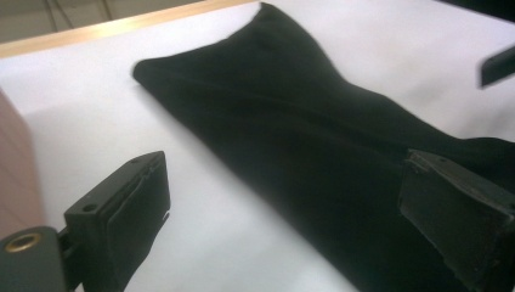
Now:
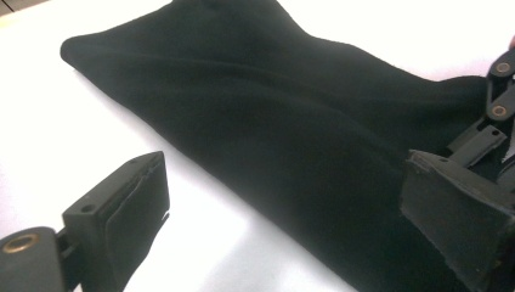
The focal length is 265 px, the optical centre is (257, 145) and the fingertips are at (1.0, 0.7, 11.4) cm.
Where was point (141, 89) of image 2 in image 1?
[203, 113]
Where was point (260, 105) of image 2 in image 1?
[301, 139]
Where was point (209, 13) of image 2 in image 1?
[262, 53]
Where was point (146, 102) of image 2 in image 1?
[207, 126]
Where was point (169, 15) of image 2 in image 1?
[226, 49]
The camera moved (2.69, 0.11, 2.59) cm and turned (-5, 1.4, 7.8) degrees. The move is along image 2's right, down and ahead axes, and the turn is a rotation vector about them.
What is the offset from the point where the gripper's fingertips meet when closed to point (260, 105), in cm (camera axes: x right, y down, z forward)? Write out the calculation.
Match in image 1: (301, 139)
Lens distortion: small
Corrected for the turn = (301, 139) rotated by (5, -1.4, -7.8) degrees = (292, 110)
Shift in x = 292 - 260 = 32 px
Pixels from centre = 292 - 257 = 35 px
Depth = (focal length * move right - pixels from centre * move ahead) / shift = (265 * 2.69 - 35 * 2.59) / 32 = (712.85 - 90.65) / 32 = 622.2 / 32 = 19.4 cm
Right of the camera = (x - centre x) * depth / focal length = (260 - 257) * 19.4 / 265 = 0.2 cm
Down from the camera = (y - centre y) * depth / focal length = (105 - 145) * 19.4 / 265 = -2.9 cm
Offset = (right, down, depth) - fingertips = (0.2, -2.9, 19.4) - (1.0, 0.7, 11.4) = (-0.8, -3.6, 8.0) cm
Between the fingers? no
